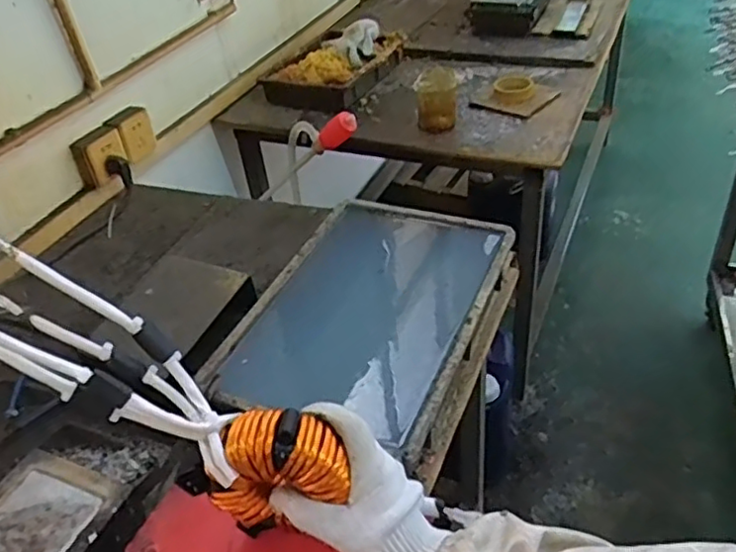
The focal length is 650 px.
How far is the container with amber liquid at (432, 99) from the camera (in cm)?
141.5
